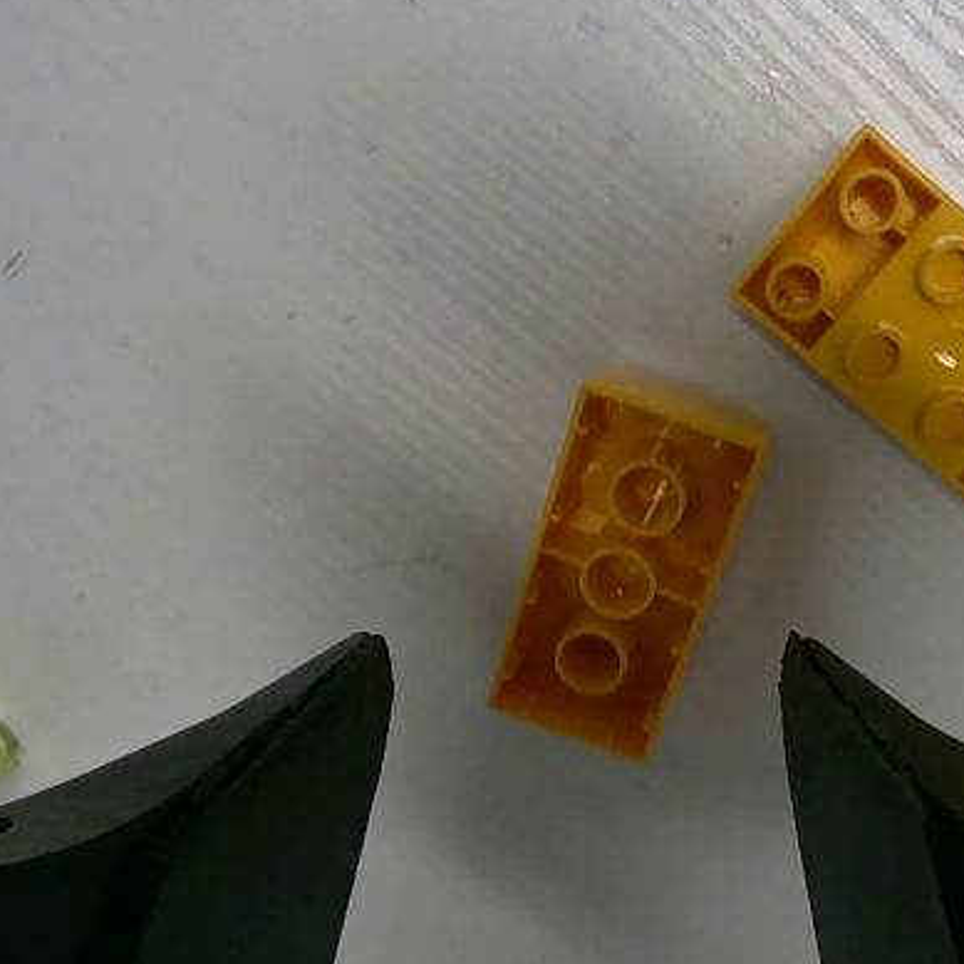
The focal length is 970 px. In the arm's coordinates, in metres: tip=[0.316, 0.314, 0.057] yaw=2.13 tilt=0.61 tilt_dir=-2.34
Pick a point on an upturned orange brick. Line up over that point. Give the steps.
Upturned orange brick: at (633, 566)
Spot straight below the gripper: (607, 616)
Offset right in the image ≈ 0.004 m
Offset up in the image ≈ 0.008 m
Image right, in the arm's axes = (cos(yaw), sin(yaw)) = (cos(2.13), sin(2.13)) = (-0.531, 0.848)
Image up, in the arm's axes = (-sin(yaw), cos(yaw)) = (-0.848, -0.531)
Move = offset right × image right + offset up × image up = 0.004 × (-0.531, 0.848) + 0.008 × (-0.848, -0.531) = (-0.009, -0.001) m
New position = tip + move = (0.316, 0.314) + (-0.009, -0.001) = (0.307, 0.313) m
Distance to move = √((-0.009)² + (-0.001)²) = 0.009 m
Lined up to begin with (within 0.02 m)? 0.009 < 0.02, so yes
